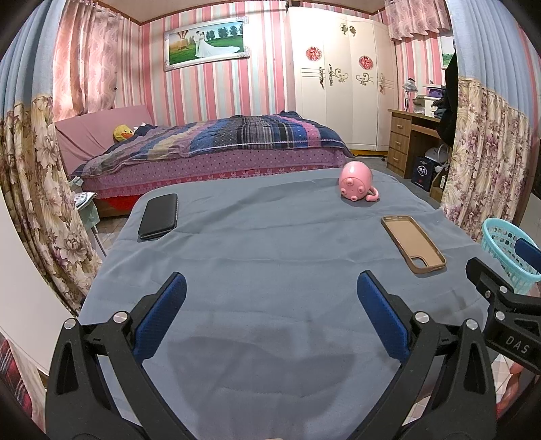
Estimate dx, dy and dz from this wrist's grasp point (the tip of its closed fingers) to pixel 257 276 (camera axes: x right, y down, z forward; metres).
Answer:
(-0.016, 0.045, 0.135)

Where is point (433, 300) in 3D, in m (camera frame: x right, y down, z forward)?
(0.213, 0.111, 0.194)

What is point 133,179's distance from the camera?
4.003ft

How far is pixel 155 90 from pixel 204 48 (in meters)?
0.997

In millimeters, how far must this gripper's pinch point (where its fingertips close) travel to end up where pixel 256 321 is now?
112

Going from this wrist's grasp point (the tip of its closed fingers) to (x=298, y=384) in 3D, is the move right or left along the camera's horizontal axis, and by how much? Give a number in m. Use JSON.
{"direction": "right", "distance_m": 0.025}

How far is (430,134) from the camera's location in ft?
4.551

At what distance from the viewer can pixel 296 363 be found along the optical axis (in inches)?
6.37

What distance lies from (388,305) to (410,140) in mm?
2331

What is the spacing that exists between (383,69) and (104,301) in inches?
133.27

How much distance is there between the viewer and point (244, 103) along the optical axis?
9.172 ft

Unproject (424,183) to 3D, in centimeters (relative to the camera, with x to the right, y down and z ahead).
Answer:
(154.6, -31.6, 166.6)

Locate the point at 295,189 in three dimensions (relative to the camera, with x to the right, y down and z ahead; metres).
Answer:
(0.056, -0.060, 0.473)

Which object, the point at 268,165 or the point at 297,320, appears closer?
the point at 297,320

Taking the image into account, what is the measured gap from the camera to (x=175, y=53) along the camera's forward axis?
7.289 feet

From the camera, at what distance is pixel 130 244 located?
1.064ft

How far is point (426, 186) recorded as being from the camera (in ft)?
5.406

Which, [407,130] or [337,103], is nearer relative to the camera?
[407,130]

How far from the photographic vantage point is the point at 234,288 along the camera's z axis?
0.248m

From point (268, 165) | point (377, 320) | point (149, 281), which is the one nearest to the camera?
point (377, 320)

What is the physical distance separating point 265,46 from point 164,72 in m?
1.596

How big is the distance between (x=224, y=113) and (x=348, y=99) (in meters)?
1.806

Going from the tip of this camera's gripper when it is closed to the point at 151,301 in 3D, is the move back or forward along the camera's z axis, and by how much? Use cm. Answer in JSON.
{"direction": "back", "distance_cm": 5.6}

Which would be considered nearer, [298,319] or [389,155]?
[298,319]

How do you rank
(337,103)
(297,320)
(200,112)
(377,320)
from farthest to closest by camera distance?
(200,112) → (337,103) → (297,320) → (377,320)

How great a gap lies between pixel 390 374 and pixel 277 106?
3.265 meters

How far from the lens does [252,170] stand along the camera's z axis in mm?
1291
